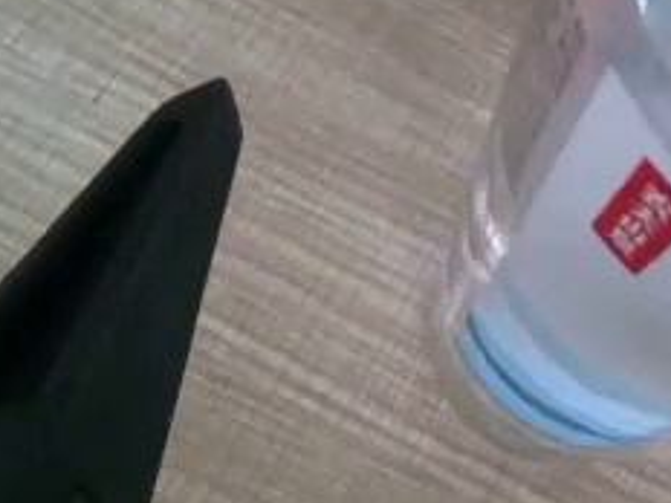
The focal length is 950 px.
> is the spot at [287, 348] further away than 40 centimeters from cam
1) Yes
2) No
2) No
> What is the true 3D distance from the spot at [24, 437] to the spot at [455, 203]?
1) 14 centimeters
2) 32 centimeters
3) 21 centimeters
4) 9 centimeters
1) 14 centimeters
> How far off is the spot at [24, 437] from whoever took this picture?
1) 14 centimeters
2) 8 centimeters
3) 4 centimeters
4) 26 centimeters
2) 8 centimeters
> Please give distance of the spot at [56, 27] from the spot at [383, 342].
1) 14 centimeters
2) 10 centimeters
2) 10 centimeters
